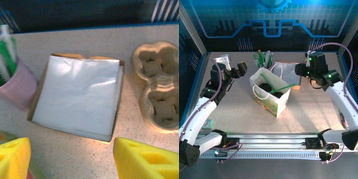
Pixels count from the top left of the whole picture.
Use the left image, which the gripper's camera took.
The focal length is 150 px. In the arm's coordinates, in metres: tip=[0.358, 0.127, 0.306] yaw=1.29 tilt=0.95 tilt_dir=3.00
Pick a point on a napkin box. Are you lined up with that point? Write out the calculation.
Napkin box: pixel (78, 97)
Going straight down, the gripper lands at: (95, 160)
Offset right in the picture ≈ -0.030 m
Offset up in the picture ≈ 0.153 m
Picture right, in the arm's axes = (cos(yaw), sin(yaw)) = (cos(1.29), sin(1.29)) = (0.277, 0.961)
Picture up, in the arm's axes = (-sin(yaw), cos(yaw)) = (-0.961, 0.277)
Move = offset right × picture right + offset up × picture up = -0.030 × (0.277, 0.961) + 0.153 × (-0.961, 0.277) = (-0.155, 0.014) m
Goal = tip + move = (0.358, 0.127) + (-0.155, 0.014) = (0.203, 0.141) m
Distance to move = √((-0.155)² + 0.014²) = 0.156 m
Lined up (within 0.02 m)? 0.156 ≥ 0.02, so no
